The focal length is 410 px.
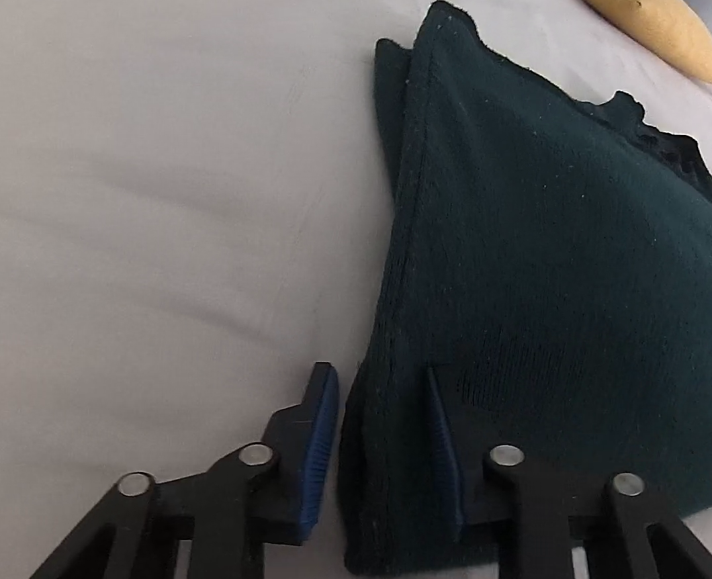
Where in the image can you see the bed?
[128,146]

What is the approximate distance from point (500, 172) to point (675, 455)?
0.15 meters

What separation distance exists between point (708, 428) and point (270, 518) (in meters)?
0.19

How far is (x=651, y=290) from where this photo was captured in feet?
0.49

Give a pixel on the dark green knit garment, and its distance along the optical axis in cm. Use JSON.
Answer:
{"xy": [578, 272], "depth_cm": 14.8}

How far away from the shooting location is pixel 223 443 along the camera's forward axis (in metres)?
0.11

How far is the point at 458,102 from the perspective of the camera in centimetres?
16.9

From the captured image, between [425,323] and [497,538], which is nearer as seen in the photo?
[497,538]

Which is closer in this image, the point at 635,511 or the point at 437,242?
the point at 635,511

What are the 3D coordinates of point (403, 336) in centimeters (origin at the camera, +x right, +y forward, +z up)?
(1.5, 12.5, -1.4)

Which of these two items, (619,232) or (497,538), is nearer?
(497,538)

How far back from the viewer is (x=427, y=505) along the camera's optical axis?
0.348ft

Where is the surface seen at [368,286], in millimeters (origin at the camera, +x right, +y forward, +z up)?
(5, 146, 1)

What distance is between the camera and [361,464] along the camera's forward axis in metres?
0.11

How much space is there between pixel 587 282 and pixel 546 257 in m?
0.02

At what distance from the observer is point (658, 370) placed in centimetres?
13.8

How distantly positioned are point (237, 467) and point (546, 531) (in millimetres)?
59

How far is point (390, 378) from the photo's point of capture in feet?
0.39

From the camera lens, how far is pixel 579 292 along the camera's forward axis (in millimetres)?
145
